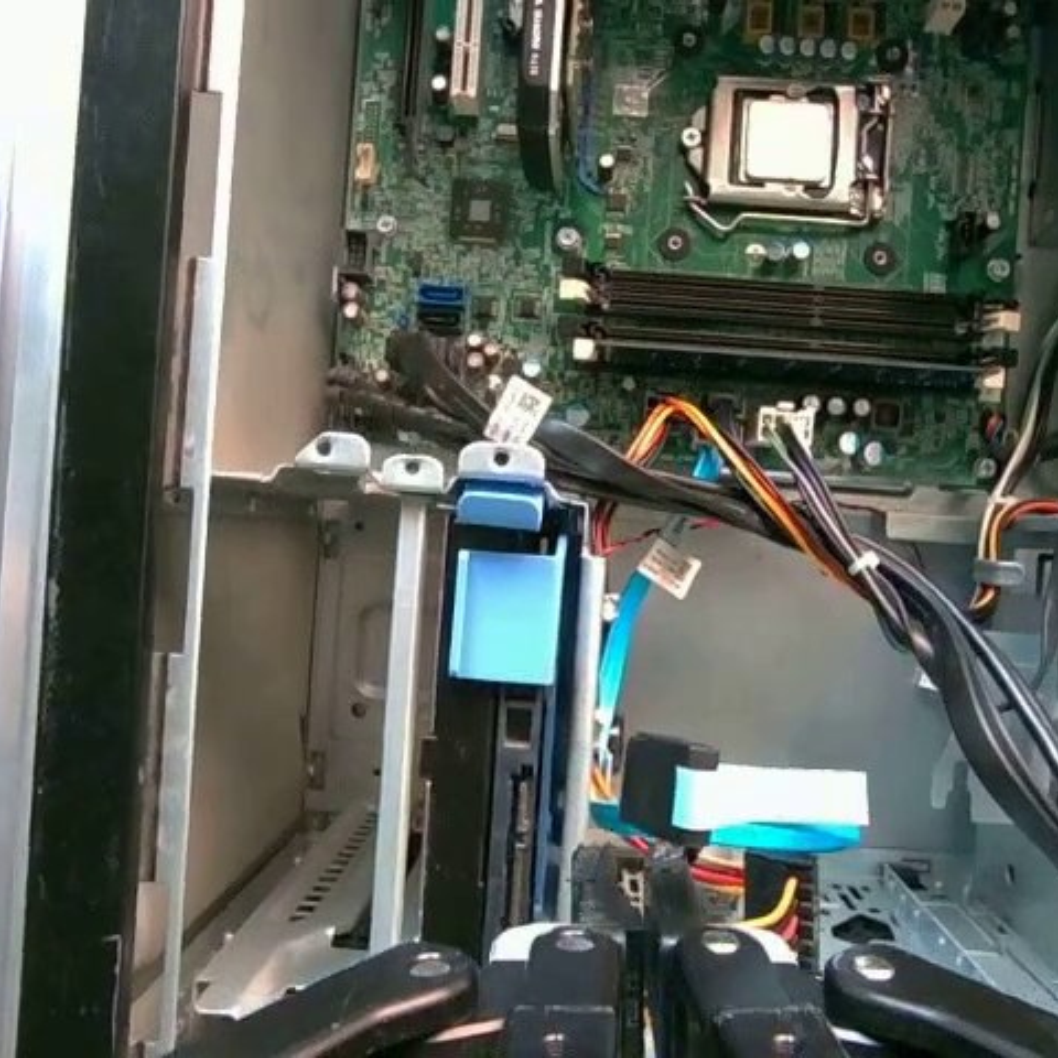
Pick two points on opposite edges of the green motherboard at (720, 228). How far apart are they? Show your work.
Actual size ≈ 24.4 cm
Opposite edges: (346, 204), (1017, 248)
Size in pixels = sqrt((1017 - 346)^2 + (248 - 204)^2) = 672 px
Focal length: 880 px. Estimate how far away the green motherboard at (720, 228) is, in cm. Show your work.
Depth = focal length * actual size / size in pixels = 880 * 24.4 / 672 = 32.0 cm
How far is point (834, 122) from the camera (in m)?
0.31
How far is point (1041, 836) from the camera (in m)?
0.21
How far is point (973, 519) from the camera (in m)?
0.32
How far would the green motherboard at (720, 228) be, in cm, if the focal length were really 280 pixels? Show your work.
Depth = focal length * actual size / size in pixels = 280 * 24.4 / 672 = 10.2 cm
